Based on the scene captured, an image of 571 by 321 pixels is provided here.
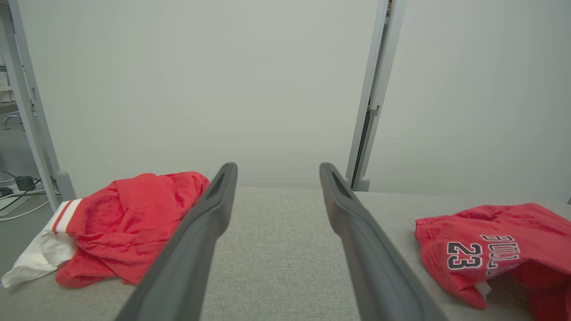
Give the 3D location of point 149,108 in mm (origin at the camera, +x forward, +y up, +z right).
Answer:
(647, 144, -399)

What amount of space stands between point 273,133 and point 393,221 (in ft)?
1.455

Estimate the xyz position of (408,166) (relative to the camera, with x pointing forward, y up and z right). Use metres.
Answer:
(0.784, -0.039, 0.453)

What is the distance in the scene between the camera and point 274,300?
0.737 feet

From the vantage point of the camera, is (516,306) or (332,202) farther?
(516,306)

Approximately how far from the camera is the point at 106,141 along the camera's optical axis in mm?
674

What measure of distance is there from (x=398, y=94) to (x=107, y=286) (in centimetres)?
79.7

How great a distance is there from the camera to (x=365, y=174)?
791 mm

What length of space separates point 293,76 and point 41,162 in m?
0.881

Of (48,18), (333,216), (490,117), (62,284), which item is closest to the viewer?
(333,216)

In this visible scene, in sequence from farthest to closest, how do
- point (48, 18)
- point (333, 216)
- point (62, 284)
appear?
point (48, 18) > point (62, 284) > point (333, 216)

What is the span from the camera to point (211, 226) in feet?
0.251

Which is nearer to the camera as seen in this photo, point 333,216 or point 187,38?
point 333,216

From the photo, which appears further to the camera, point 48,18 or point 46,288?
point 48,18

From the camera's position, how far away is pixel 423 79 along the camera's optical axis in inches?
26.49

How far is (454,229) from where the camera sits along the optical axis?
0.823 ft

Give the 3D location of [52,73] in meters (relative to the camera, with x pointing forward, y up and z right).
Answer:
(0.588, 0.236, -0.656)

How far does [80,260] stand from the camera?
231 millimetres

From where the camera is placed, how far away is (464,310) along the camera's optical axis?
220mm

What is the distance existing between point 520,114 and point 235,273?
3.391ft

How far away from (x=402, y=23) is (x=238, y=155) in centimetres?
63.2

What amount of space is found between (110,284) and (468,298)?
379mm

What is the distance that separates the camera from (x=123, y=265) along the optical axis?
0.231m
